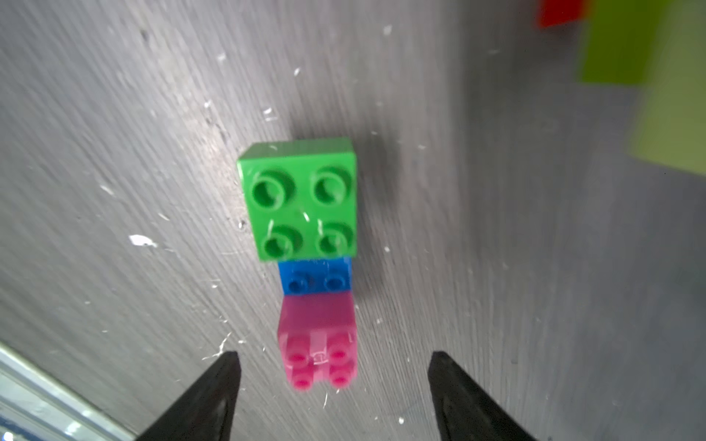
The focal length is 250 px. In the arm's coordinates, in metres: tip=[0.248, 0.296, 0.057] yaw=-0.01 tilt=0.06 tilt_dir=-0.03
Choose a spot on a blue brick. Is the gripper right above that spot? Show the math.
Blue brick: pixel (316, 281)
Where the gripper would land: (343, 359)
Error right in the image ≈ -0.010 m
Error up in the image ≈ 0.020 m
Image right, in the arm's axes = (cos(yaw), sin(yaw)) = (cos(-0.01), sin(-0.01)) = (1.000, -0.010)
Image up, in the arm's axes = (-sin(yaw), cos(yaw)) = (0.010, 1.000)
Move = error right × image right + error up × image up = -0.010 × (1.000, -0.010) + 0.020 × (0.010, 1.000) = (-0.010, 0.020) m
Goal = tip + move = (0.248, 0.296) + (-0.010, 0.020) = (0.238, 0.316) m
Length of the move = √((-0.010)² + 0.020²) = 0.022 m
Lined up (within 0.02 m)? 0.022 ≥ 0.02, so no
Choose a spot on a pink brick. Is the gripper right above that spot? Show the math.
Pink brick: pixel (317, 340)
Where the gripper would land: (343, 359)
Error right in the image ≈ -0.010 m
Error up in the image ≈ 0.007 m
Image right, in the arm's axes = (cos(yaw), sin(yaw)) = (cos(-0.01), sin(-0.01)) = (1.000, -0.010)
Image up, in the arm's axes = (-sin(yaw), cos(yaw)) = (0.010, 1.000)
Move = error right × image right + error up × image up = -0.010 × (1.000, -0.010) + 0.007 × (0.010, 1.000) = (-0.010, 0.007) m
Goal = tip + move = (0.248, 0.296) + (-0.010, 0.007) = (0.238, 0.303) m
Length of the move = √((-0.010)² + 0.007²) = 0.012 m
Lined up (within 0.02 m)? 0.012 < 0.02, so yes
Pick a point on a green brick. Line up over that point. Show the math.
Green brick: pixel (302, 199)
Where the gripper would land: (343, 359)
Error right in the image ≈ -0.013 m
Error up in the image ≈ 0.061 m
Image right, in the arm's axes = (cos(yaw), sin(yaw)) = (cos(-0.01), sin(-0.01)) = (1.000, -0.010)
Image up, in the arm's axes = (-sin(yaw), cos(yaw)) = (0.010, 1.000)
Move = error right × image right + error up × image up = -0.013 × (1.000, -0.010) + 0.061 × (0.010, 1.000) = (-0.012, 0.061) m
Goal = tip + move = (0.248, 0.296) + (-0.012, 0.061) = (0.236, 0.357) m
Length of the move = √((-0.012)² + 0.061²) = 0.062 m
Lined up before moving (within 0.02 m)? 0.062 ≥ 0.02, so no
